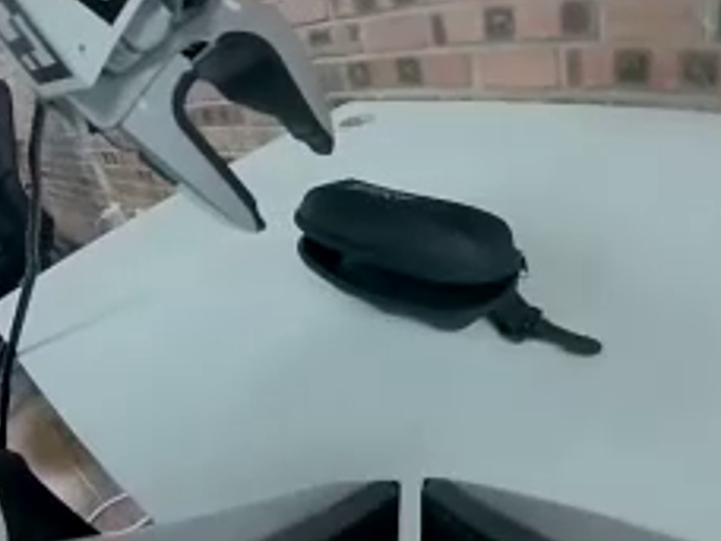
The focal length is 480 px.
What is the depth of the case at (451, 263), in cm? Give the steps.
True size ~ 7.0 cm
Edges: (437, 326), (465, 203)
Size in pixels = sqrt((465 - 437)**2 + (326 - 203)**2) = 126 px
Depth = focal length * true size / size in pixels = 480 * 7.0 / 126 = 26.7 cm
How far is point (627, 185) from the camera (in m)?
0.38
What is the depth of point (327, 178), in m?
0.50
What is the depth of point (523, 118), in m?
0.56
